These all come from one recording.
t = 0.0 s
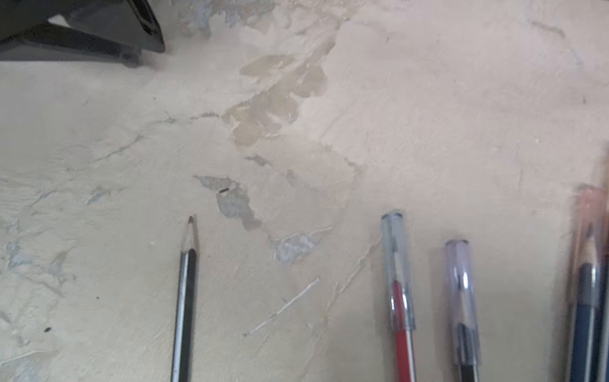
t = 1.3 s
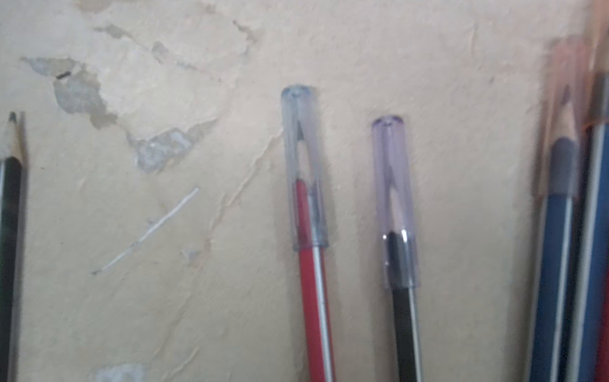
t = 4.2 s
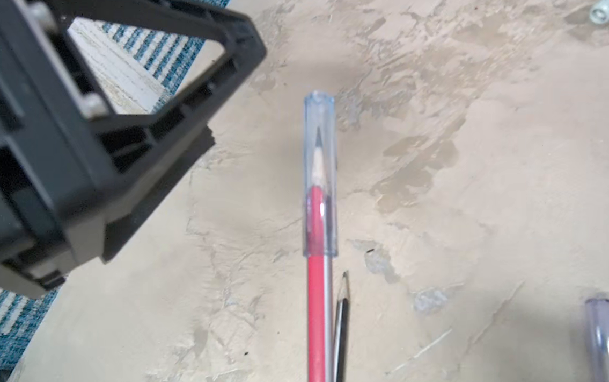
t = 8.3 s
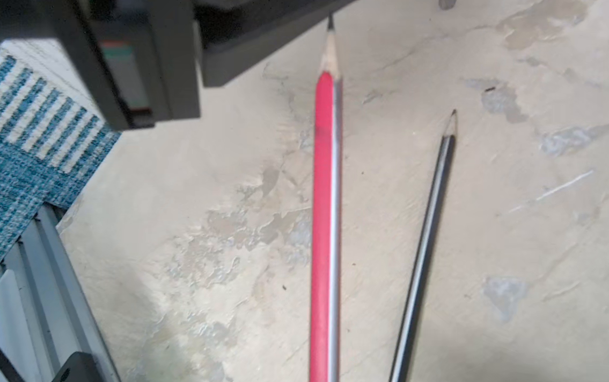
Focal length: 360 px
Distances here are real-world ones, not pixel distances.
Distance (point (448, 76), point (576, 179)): 88mm.
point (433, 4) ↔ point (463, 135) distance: 98mm.
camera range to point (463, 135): 187mm.
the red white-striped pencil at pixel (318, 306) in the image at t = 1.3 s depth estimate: 102mm.
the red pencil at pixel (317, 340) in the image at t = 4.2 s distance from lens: 94mm.
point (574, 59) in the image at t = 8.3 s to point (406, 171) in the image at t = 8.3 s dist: 90mm.
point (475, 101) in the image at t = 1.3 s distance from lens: 116mm.
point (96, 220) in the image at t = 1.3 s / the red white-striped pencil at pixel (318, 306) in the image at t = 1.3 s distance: 76mm.
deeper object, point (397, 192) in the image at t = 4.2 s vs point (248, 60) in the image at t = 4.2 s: Point (397, 192) in the image at t = 4.2 s.
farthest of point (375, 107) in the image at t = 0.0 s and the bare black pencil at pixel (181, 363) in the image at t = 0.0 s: Point (375, 107) in the image at t = 0.0 s.
